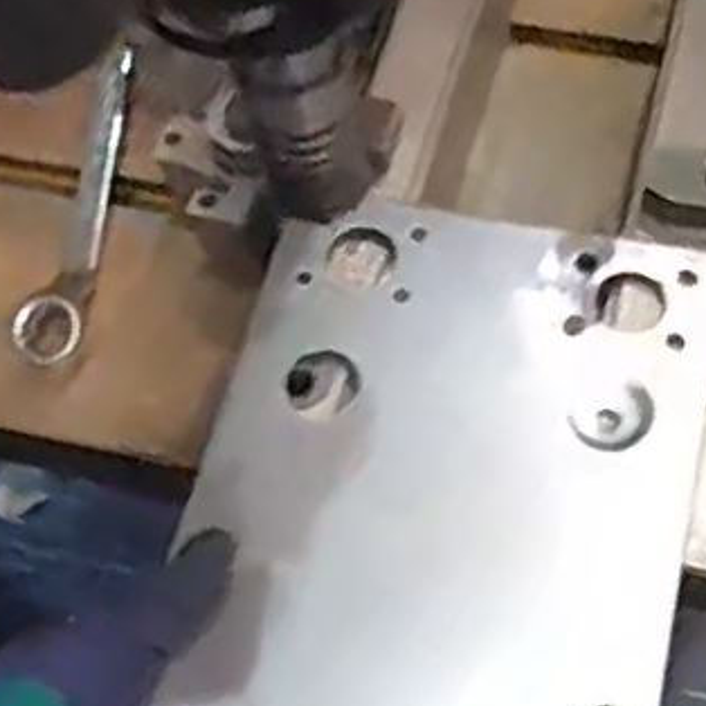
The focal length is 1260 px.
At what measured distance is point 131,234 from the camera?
2.285 ft

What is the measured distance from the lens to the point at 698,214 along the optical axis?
55.5cm

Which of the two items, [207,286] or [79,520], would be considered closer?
[207,286]

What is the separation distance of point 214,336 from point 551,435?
218mm

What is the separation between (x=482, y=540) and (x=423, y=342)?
0.096 meters

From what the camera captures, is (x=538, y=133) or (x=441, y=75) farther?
(x=538, y=133)

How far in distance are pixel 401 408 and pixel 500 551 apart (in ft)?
0.252

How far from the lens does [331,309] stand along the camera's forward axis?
0.563 metres

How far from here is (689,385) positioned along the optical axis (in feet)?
1.728

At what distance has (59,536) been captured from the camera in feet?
2.727

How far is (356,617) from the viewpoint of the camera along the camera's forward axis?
49.7 centimetres

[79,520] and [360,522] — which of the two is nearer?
[360,522]

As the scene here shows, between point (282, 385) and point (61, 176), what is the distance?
26.0cm

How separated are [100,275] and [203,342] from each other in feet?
0.233

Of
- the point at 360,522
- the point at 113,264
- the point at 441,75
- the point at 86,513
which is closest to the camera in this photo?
the point at 360,522

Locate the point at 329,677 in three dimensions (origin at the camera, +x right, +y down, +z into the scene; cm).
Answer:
(-0.9, 12.6, 48.7)

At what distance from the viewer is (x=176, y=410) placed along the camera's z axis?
26.04 inches

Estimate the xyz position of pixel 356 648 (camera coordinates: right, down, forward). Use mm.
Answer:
(1, 116, 491)

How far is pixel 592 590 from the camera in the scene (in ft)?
1.596

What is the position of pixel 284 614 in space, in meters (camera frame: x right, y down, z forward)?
(-0.027, 0.104, 0.501)

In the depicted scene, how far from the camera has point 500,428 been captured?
20.58 inches

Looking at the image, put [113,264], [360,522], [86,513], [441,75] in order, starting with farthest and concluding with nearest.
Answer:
[86,513] > [113,264] > [441,75] > [360,522]

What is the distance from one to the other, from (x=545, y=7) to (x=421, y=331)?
0.969 feet
